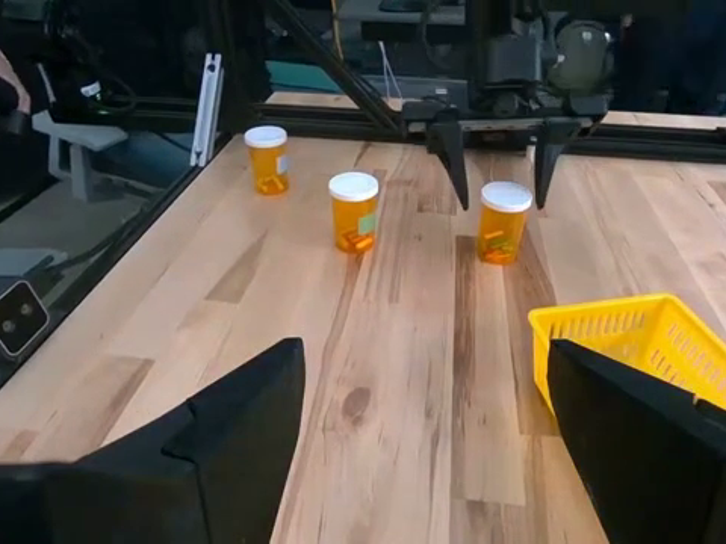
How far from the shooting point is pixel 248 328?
39.8 cm

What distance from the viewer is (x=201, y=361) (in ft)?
1.216

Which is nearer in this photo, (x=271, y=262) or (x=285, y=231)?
(x=271, y=262)

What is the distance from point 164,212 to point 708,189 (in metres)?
0.639

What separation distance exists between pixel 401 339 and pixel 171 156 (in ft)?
1.777

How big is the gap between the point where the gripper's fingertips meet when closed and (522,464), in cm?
23.0

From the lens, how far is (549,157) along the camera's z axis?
0.431 meters

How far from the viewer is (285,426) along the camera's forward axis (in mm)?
91

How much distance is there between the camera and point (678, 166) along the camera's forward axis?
0.624 m

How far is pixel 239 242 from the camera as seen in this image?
496 mm

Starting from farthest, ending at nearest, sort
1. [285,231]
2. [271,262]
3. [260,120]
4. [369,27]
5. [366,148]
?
[369,27]
[260,120]
[366,148]
[285,231]
[271,262]

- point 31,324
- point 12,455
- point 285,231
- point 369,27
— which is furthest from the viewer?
point 369,27

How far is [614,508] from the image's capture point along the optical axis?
7.9cm

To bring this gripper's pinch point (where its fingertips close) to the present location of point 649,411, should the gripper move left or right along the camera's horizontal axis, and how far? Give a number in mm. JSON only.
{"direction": "right", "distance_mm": 26}

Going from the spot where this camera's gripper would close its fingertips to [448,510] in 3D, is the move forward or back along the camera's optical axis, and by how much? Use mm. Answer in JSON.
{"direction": "forward", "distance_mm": 169}

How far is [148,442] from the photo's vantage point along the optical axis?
0.211 ft

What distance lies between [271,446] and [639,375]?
6.5 cm

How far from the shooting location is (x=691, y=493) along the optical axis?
0.061 meters

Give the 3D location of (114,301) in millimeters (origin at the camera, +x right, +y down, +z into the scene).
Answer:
(-212, 25, 427)

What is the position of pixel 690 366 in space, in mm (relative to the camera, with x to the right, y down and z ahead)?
(217, 63, 313)

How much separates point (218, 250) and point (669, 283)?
425 millimetres

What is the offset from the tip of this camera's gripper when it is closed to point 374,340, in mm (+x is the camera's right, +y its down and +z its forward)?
(-7, 35, 276)

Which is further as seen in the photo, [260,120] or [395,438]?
[260,120]

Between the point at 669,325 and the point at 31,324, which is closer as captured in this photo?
the point at 669,325

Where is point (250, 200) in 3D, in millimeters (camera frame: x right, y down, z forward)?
(-127, -81, 563)

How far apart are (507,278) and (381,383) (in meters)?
0.168

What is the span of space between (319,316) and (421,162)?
312mm
